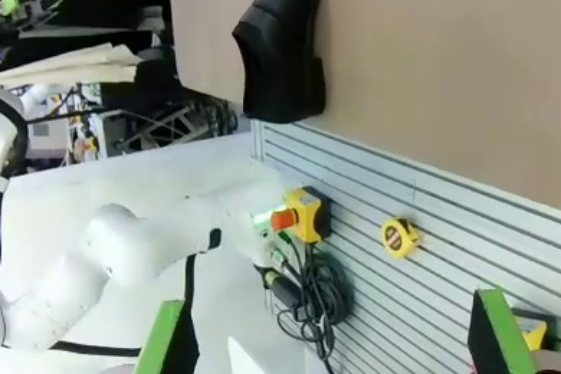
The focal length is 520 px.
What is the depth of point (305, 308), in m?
1.050
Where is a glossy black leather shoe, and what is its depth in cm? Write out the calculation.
Location: (274, 35)
Opposite edges: (244, 13), (316, 11)
Apparent size = √((316 − 244)² + (13 − 11)²) = 72 px
Actual size ≈ 8.6 cm
Distance = focal length × actual size ÷ apparent size = 520 × 8.6 ÷ 72 = 62.1 cm
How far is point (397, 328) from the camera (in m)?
0.856
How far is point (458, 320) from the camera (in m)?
0.724
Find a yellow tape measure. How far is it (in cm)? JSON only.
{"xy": [399, 236], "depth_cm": 77.0}
